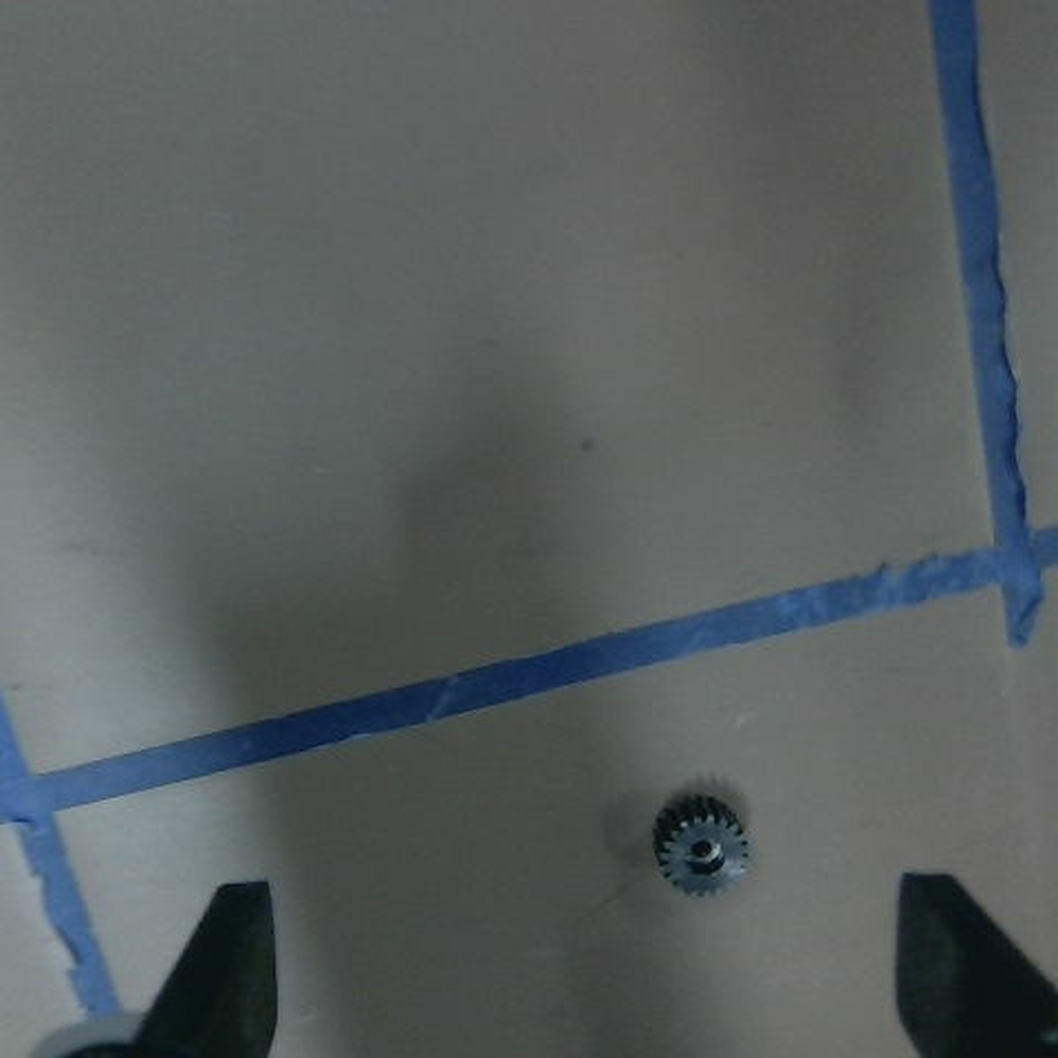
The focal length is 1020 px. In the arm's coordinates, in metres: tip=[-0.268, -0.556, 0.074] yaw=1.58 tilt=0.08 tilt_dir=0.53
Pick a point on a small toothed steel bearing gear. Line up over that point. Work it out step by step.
Small toothed steel bearing gear: at (702, 847)
Going straight down, the gripper lands at: (540, 708)
Error right in the picture ≈ 0.040 m
Error up in the picture ≈ -0.036 m
Picture right, in the arm's axes = (cos(yaw), sin(yaw)) = (cos(1.58), sin(1.58)) = (-0.009, 1.000)
Picture up, in the arm's axes = (-sin(yaw), cos(yaw)) = (-1.000, -0.009)
Move = error right × picture right + error up × picture up = 0.040 × (-0.009, 1.000) + (-0.036) × (-1.000, -0.009) = (0.036, 0.040) m
New position = tip + move = (-0.268, -0.556) + (0.036, 0.040) = (-0.232, -0.516) m
Distance to move = √(0.036² + 0.040²) = 0.054 m
Lined up before the move (within 0.02 m)? 0.054 ≥ 0.02, so no
